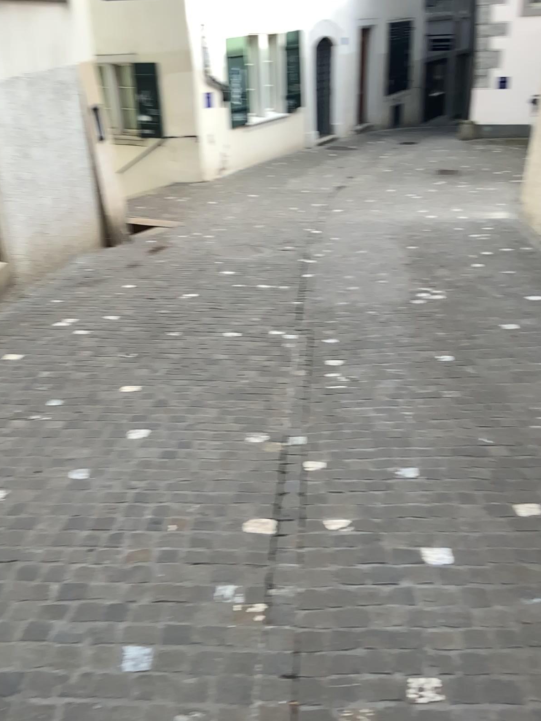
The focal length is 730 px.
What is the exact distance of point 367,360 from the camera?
4.65 metres

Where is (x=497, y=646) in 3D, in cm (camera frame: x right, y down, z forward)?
(66, 83, 215)

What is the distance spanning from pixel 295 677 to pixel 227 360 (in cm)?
283

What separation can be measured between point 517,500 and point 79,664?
1790 millimetres

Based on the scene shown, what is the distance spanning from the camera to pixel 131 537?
2757mm

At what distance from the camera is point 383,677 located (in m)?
2.05

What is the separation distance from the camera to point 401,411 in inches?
152

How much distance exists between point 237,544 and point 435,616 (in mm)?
775

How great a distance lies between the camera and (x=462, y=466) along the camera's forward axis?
325cm

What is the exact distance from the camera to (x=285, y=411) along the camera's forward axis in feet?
12.9

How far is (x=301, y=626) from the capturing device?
2.28 meters

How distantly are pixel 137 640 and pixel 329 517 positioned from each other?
96 centimetres

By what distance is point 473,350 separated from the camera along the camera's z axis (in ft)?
15.5

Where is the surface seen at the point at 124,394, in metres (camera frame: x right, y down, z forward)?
(-0.84, 0.20, 4.17)

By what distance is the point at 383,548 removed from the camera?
8.75 ft

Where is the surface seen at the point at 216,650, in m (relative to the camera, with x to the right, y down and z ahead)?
(-0.16, 0.86, 2.18)
